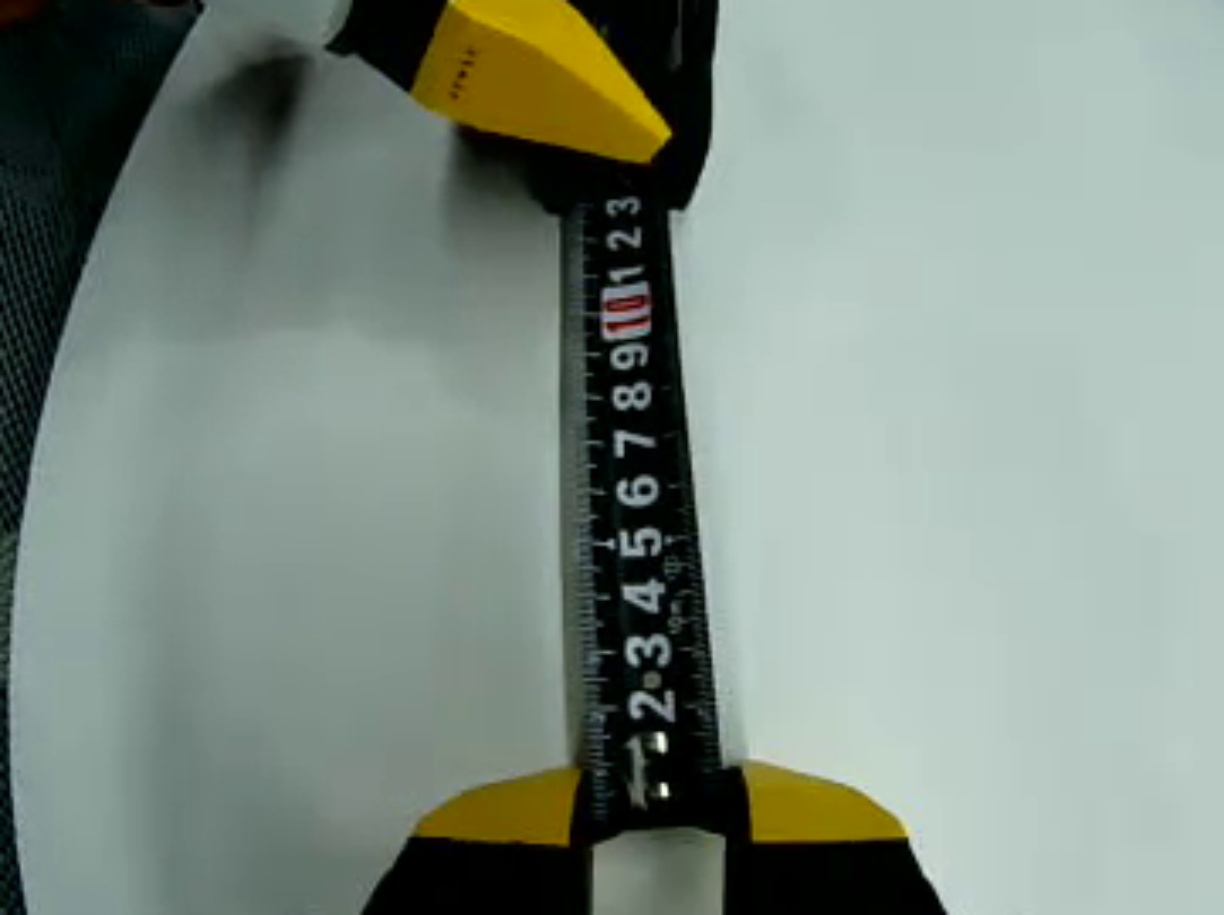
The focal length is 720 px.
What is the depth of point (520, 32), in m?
0.12
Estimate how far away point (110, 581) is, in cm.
13.6
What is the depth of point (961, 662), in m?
0.13
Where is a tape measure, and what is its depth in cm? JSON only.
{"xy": [645, 699], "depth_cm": 10.9}
